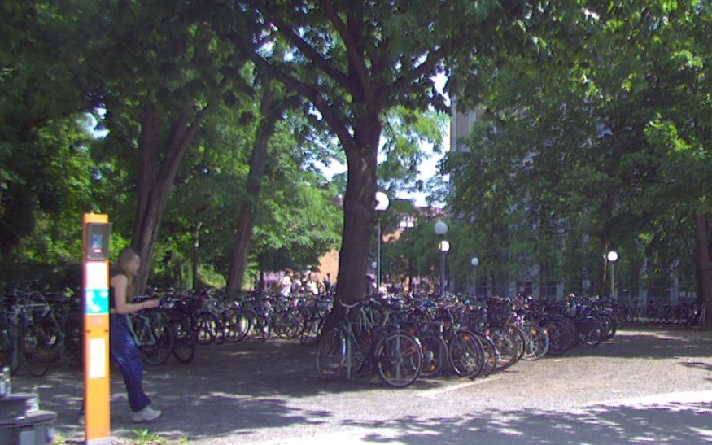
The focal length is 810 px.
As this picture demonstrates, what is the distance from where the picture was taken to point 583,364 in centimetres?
1334

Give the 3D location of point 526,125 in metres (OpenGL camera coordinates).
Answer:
(7.16, 3.88, -33.67)

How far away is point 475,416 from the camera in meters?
8.10

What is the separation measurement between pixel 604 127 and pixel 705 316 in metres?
11.6

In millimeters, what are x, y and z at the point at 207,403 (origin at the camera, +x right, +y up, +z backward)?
(-1570, -1882, -8705)

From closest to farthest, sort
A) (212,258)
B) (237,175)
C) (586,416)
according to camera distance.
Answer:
(586,416) < (237,175) < (212,258)

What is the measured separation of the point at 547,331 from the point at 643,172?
58.4 ft

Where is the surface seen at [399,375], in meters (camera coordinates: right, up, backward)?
(0.61, -2.01, -10.86)

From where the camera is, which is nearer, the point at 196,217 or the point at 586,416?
the point at 586,416

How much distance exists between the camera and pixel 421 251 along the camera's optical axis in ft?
229

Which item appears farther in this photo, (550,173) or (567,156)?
(567,156)

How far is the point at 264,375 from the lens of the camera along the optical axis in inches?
450

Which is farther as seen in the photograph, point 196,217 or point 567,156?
point 567,156

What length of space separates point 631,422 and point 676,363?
669 centimetres

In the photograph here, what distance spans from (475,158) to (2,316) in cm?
2726

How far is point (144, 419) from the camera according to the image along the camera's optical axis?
303 inches

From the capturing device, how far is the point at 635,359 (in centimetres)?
1421

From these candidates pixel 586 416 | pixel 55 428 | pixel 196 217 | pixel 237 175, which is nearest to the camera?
pixel 55 428

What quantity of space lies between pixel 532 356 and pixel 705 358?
3.56 m

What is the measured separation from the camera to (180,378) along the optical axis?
10.8m

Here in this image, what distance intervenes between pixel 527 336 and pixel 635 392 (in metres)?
6.09

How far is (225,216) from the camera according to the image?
36.8 metres

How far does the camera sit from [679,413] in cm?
856
